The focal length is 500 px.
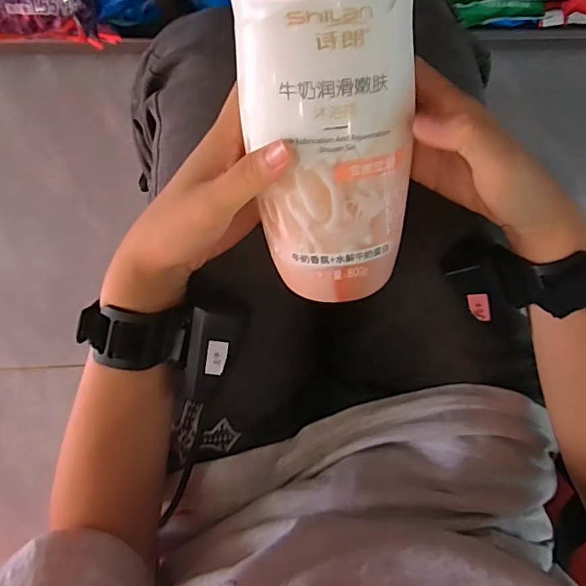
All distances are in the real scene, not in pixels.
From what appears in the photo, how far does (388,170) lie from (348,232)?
3.9 centimetres

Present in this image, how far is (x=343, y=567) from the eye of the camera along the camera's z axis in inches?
10.87

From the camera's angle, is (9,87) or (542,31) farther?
(9,87)

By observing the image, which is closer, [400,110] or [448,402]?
[400,110]

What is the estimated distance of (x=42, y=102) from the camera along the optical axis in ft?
2.378

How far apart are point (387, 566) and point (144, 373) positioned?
0.565ft

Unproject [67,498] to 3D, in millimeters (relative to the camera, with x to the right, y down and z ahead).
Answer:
(-137, 121, 335)

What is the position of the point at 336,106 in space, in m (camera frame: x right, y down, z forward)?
(0.021, -0.090, 0.224)

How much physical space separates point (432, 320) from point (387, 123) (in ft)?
0.574

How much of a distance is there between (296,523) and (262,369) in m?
0.109

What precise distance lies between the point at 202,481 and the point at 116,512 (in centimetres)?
6.2

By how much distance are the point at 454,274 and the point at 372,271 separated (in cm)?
7.1

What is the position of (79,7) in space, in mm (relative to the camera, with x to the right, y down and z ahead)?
(-204, -277, 451)

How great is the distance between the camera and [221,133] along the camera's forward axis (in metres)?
0.267

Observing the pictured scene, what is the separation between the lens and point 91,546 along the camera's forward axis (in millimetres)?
328

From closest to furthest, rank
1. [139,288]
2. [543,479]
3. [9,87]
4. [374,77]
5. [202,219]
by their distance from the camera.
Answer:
1. [374,77]
2. [202,219]
3. [139,288]
4. [543,479]
5. [9,87]

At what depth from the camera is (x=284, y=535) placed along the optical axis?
30.3 cm

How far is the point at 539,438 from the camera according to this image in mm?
404

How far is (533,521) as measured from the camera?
0.389m

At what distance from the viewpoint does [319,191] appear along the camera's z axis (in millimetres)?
249

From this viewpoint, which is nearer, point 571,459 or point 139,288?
point 139,288

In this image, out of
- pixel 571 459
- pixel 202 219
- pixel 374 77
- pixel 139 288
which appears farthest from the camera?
pixel 571 459

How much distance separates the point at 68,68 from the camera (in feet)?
2.371
